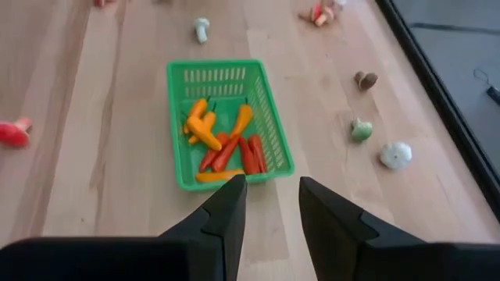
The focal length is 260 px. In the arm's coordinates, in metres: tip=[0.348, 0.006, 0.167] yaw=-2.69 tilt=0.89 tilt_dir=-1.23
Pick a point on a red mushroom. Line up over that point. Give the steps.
Red mushroom: at (14, 136)
Where the gripper would land: (239, 246)
Error right in the picture ~ -0.231 m
Error up in the picture ~ 0.091 m
Picture right, in the arm's axes = (cos(yaw), sin(yaw)) = (cos(-2.69), sin(-2.69)) = (-0.900, -0.436)
Picture up, in the arm's axes = (-sin(yaw), cos(yaw)) = (0.436, -0.900)
Move = error right * picture right + error up * picture up = -0.231 * (-0.900, -0.436) + 0.091 * (0.436, -0.900) = (0.248, 0.019) m
Goal = tip + move = (0.348, 0.006) + (0.248, 0.019) = (0.596, 0.025) m
Length of the move = sqrt(0.248**2 + 0.019**2) = 0.249 m
Lined up before moving (within 0.02 m)? 0.249 >= 0.02, so no
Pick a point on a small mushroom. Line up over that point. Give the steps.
Small mushroom: at (201, 23)
Where the gripper would land: (239, 246)
Error right in the picture ~ -0.068 m
Error up in the picture ~ 0.300 m
Picture right, in the arm's axes = (cos(yaw), sin(yaw)) = (cos(-2.69), sin(-2.69)) = (-0.900, -0.436)
Picture up, in the arm's axes = (-sin(yaw), cos(yaw)) = (0.436, -0.900)
Move = error right * picture right + error up * picture up = -0.068 * (-0.900, -0.436) + 0.300 * (0.436, -0.900) = (0.192, -0.240) m
Goal = tip + move = (0.348, 0.006) + (0.192, -0.240) = (0.540, -0.234) m
Length of the move = sqrt(0.192**2 + (-0.240)**2) = 0.307 m
Lined up before moving (within 0.02 m)? 0.307 >= 0.02, so no
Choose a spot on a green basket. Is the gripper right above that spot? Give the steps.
Green basket: at (230, 81)
Where the gripper would land: (239, 246)
Error right in the picture ~ -0.021 m
Error up in the picture ~ 0.190 m
Picture right, in the arm's axes = (cos(yaw), sin(yaw)) = (cos(-2.69), sin(-2.69)) = (-0.900, -0.436)
Picture up, in the arm's axes = (-sin(yaw), cos(yaw)) = (0.436, -0.900)
Move = error right * picture right + error up * picture up = -0.021 * (-0.900, -0.436) + 0.190 * (0.436, -0.900) = (0.102, -0.162) m
Goal = tip + move = (0.348, 0.006) + (0.102, -0.162) = (0.450, -0.156) m
Length of the move = sqrt(0.102**2 + (-0.162)**2) = 0.191 m
Lined up (within 0.02 m)? 0.191 >= 0.02, so no
